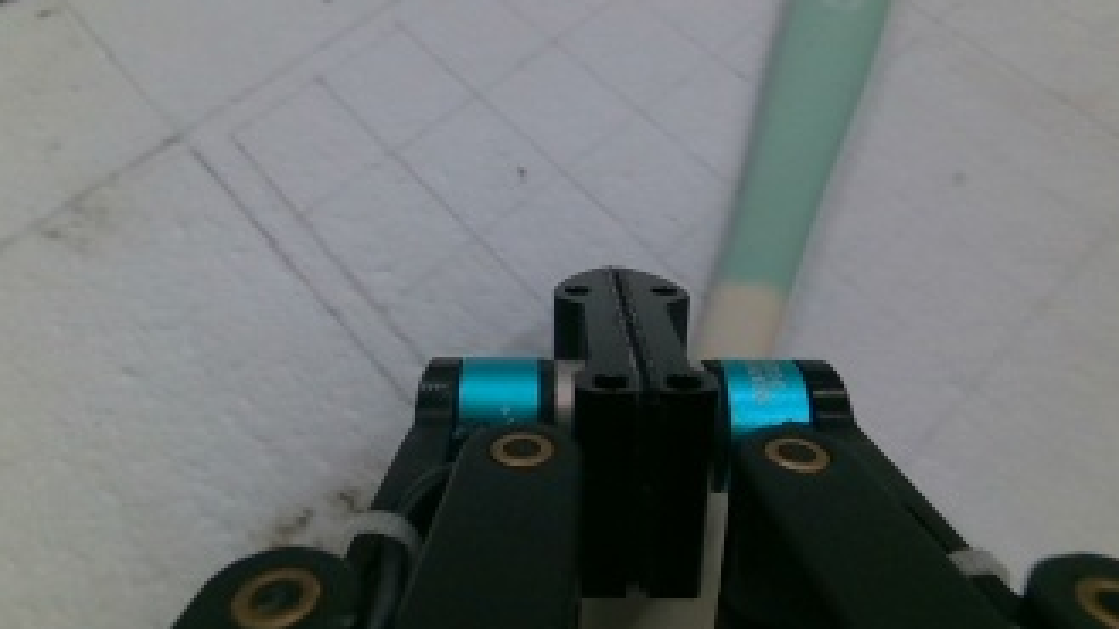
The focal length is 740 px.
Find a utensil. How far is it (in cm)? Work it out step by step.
Location: (814, 113)
Opposite edges: (755, 110), (844, 135)
Apparent size = √((844 - 755)² + (135 - 110)²) = 92 px
Actual size ≈ 1.6 cm
Depth = focal length · actual size / apparent size = 740 · 1.6 / 92 = 12.9 cm
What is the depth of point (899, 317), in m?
0.118
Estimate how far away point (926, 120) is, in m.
0.136
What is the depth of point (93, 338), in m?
0.117
